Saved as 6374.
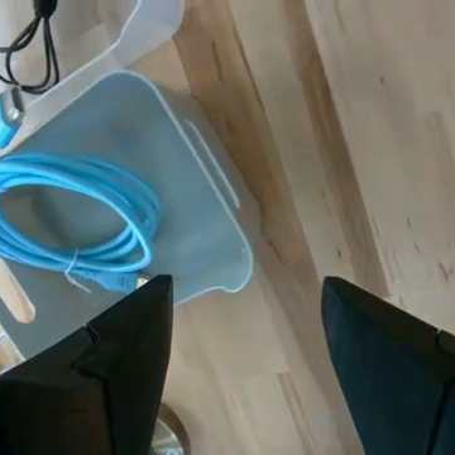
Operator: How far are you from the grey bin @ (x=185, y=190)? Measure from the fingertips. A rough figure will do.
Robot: Estimated at 8 in.
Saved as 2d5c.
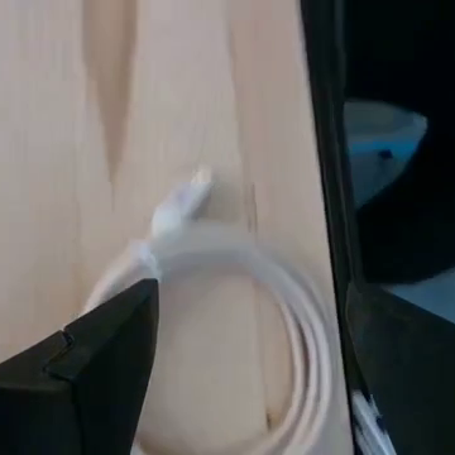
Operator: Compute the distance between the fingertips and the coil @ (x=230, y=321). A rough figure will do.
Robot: About 5 in straight-line.
